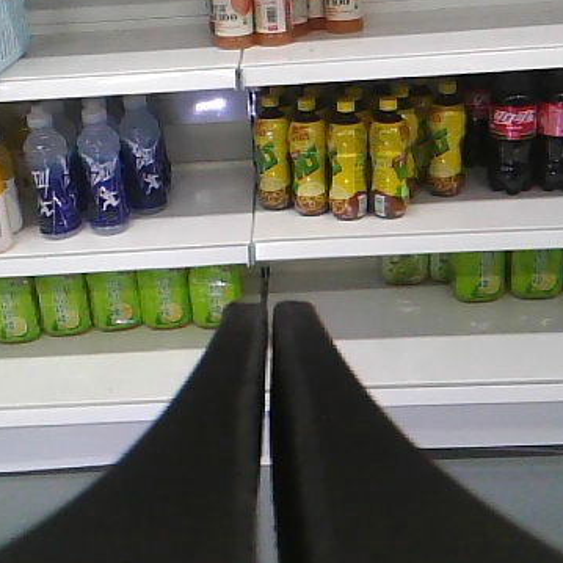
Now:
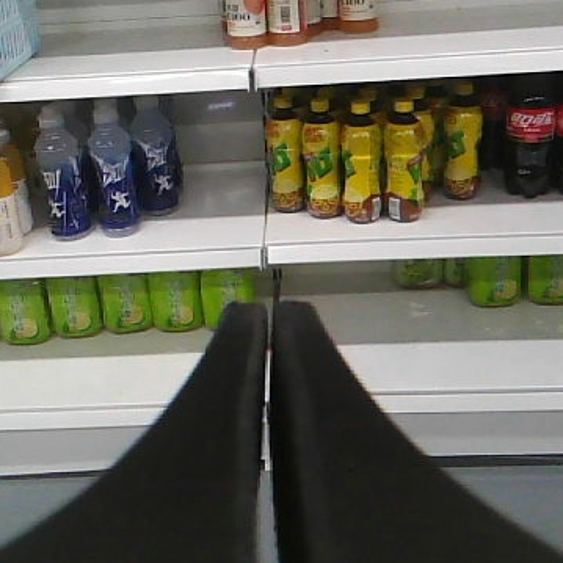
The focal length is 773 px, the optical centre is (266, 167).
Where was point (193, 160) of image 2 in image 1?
[181, 160]
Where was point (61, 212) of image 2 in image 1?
[51, 211]
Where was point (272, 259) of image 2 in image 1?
[259, 256]
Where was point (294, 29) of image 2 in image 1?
[280, 29]
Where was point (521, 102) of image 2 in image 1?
[504, 100]
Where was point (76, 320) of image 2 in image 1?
[65, 319]
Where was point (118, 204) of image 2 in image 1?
[107, 203]
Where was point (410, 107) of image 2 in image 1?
[394, 105]
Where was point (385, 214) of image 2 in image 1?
[370, 210]
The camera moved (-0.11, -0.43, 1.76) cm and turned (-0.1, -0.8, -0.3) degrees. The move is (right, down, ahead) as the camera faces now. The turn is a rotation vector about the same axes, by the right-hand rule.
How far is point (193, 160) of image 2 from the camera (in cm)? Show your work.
In image 1: (181, 160)
Lens distortion: small
Without the rotation = (181, 160) rotated by (0.1, 0.8, 0.3) degrees = (192, 158)
Disparity in y = 158 - 160 = -2 px, too small to triangulate
Depth by eye ≈ 139.3 cm
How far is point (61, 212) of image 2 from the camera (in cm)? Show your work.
In image 1: (51, 211)
Lens distortion: small
Without the rotation = (51, 211) rotated by (0.1, 0.8, 0.3) degrees = (62, 208)
Disparity in y = 208 - 212 = -4 px, too small to triangulate
Depth by eye ≈ 114.5 cm
